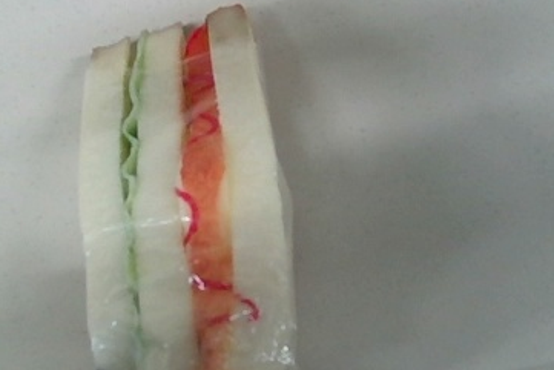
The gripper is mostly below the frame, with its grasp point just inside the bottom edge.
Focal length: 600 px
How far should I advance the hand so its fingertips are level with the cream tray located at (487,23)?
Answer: approximately 3.6 centimetres
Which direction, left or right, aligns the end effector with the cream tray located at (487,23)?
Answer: right
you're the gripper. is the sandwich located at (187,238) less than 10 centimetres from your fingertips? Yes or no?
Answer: yes
